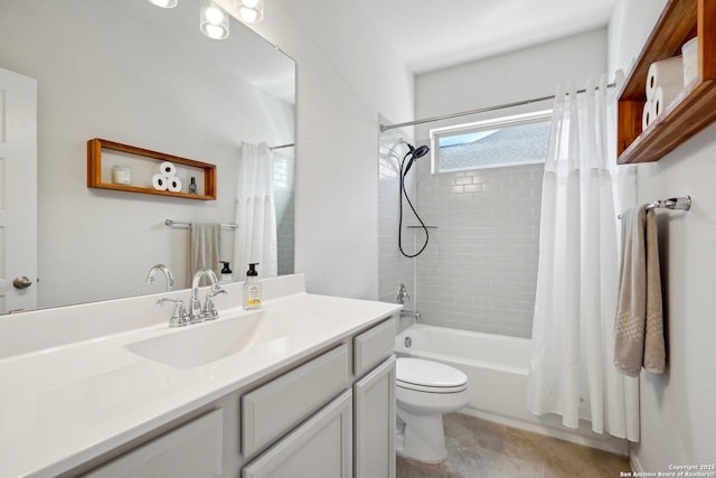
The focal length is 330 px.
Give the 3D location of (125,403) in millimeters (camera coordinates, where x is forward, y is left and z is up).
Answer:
(551, 393, -278)

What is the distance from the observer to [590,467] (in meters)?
1.71

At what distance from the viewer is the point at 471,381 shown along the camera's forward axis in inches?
86.0

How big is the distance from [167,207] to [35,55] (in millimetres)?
482

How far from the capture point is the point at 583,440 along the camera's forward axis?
6.23 ft

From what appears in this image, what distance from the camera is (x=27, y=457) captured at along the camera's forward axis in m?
0.41

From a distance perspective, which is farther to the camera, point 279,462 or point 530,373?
point 530,373

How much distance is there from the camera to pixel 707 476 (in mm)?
897

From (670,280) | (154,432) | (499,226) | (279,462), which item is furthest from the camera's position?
(499,226)

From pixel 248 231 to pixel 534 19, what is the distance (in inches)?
97.2

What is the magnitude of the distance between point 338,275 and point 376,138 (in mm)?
1108

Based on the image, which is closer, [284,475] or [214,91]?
[284,475]

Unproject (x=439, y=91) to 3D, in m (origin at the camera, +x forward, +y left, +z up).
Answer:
(2.99, -0.75, 1.36)

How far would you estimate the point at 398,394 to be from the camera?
1.78 m

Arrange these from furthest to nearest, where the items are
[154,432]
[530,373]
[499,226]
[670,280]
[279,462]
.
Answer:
[499,226] > [530,373] > [670,280] > [279,462] > [154,432]

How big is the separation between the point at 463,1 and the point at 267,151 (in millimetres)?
1708

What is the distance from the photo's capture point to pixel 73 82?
0.88m

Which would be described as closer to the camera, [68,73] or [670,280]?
[68,73]

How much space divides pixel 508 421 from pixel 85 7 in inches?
109

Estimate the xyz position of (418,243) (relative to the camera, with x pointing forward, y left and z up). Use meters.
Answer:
(3.10, -0.58, -0.04)

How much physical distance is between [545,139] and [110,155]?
2.89 metres

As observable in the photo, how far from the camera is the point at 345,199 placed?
1985 mm

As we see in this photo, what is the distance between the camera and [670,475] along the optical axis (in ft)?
3.86
